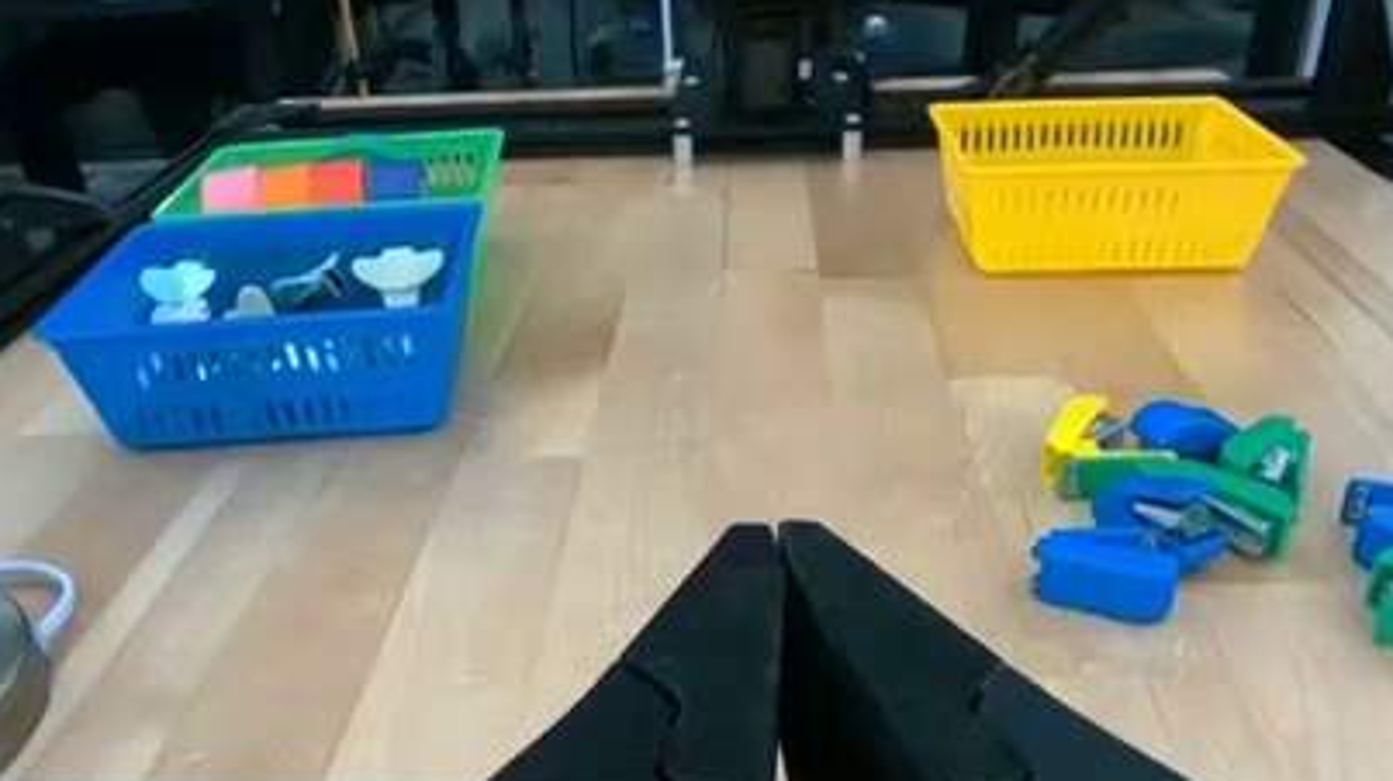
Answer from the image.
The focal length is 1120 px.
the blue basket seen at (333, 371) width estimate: 15 centimetres
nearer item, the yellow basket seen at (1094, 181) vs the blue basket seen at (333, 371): the blue basket
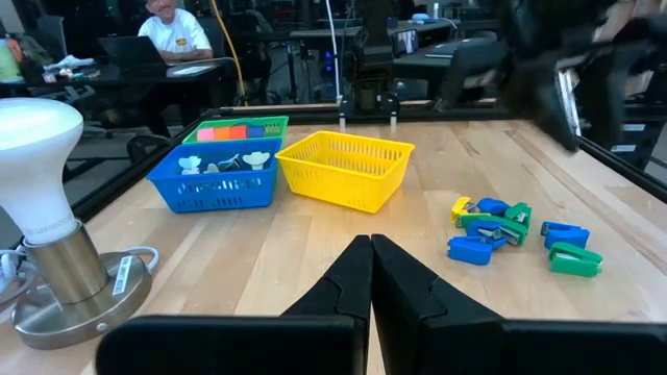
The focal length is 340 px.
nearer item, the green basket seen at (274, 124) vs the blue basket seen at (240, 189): the blue basket
